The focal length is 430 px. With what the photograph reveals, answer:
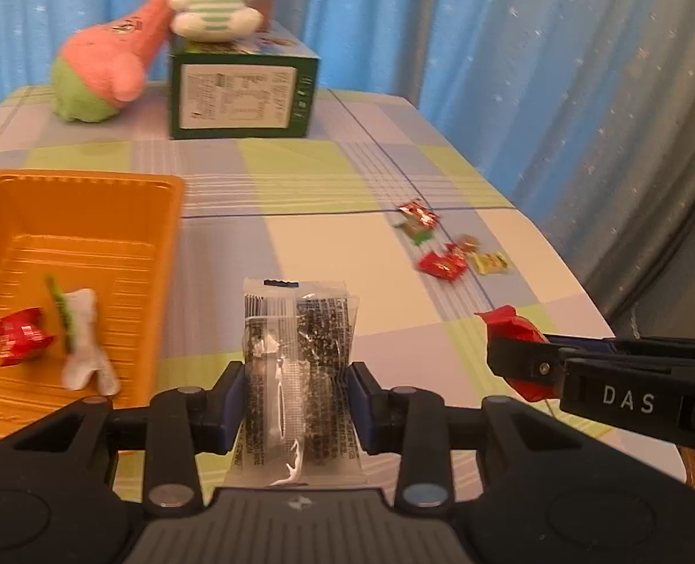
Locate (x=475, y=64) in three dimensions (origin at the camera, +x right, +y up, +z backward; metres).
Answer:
(0.305, 0.493, -0.878)

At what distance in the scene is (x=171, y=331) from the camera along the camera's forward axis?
1.101 ft

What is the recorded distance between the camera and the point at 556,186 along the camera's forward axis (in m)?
1.12

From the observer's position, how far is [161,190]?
1.212ft

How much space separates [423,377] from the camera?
0.37 meters

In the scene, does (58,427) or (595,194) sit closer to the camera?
(58,427)

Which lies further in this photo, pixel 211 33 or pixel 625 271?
pixel 625 271

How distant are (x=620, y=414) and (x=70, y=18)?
1045 mm

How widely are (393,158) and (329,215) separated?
19.5 centimetres

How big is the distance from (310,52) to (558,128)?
755 mm

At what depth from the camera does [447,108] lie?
97.3cm

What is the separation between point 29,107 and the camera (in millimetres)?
526

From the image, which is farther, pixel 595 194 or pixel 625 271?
pixel 625 271

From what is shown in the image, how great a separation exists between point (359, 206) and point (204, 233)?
0.19m

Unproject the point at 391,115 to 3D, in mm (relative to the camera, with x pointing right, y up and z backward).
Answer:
(87, 311, -770)

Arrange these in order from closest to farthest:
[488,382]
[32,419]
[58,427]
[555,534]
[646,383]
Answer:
[555,534] → [58,427] → [646,383] → [32,419] → [488,382]

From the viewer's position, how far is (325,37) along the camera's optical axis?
0.83 metres

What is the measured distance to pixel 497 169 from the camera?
3.441 ft

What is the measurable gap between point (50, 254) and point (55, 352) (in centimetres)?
12.1

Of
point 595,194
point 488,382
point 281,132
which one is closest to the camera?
point 488,382

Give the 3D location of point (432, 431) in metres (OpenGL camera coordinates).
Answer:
(0.018, -0.031, -0.085)

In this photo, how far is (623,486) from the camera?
2.26 inches

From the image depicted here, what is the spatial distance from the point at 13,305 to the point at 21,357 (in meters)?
0.09
